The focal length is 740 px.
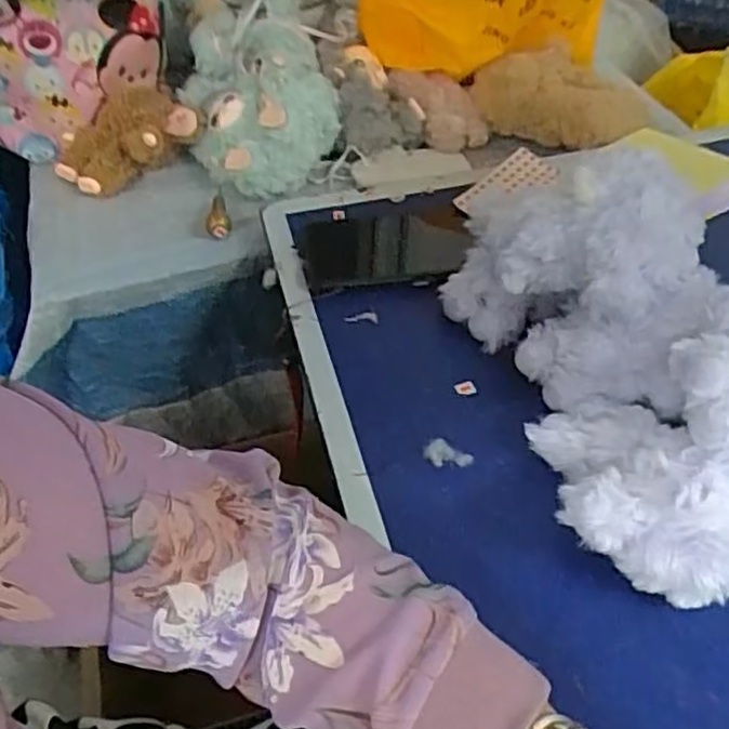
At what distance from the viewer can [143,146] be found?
0.638m

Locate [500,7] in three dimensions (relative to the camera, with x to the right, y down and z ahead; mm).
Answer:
(119, -314, 647)

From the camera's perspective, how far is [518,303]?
0.497 m

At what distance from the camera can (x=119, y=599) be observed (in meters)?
0.289

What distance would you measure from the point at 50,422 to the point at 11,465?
0.094 ft

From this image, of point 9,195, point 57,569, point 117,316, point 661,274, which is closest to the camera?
point 57,569

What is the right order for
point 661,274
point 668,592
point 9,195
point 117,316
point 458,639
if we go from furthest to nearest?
point 9,195, point 117,316, point 661,274, point 668,592, point 458,639

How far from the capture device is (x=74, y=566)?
0.915 feet

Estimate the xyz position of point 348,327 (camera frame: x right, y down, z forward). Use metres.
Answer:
(-0.011, -0.027, 0.529)

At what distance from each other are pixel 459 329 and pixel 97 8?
41.7 centimetres

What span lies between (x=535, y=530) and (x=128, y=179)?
1.552 ft

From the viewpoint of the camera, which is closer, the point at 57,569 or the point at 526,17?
the point at 57,569

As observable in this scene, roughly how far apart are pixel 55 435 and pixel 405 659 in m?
0.169

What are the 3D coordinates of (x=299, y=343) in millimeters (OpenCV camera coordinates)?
(-46, -15, 519)

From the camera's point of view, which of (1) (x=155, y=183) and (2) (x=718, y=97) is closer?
(1) (x=155, y=183)

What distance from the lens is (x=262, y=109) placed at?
0.629m

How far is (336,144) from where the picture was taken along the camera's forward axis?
67.4cm

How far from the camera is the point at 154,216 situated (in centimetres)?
63.7

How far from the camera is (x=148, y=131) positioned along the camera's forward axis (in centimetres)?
63.4

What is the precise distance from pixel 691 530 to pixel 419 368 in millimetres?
206

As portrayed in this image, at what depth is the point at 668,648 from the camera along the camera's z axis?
0.373 meters

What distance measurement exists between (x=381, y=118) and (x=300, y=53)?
91 millimetres

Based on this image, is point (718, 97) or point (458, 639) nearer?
point (458, 639)
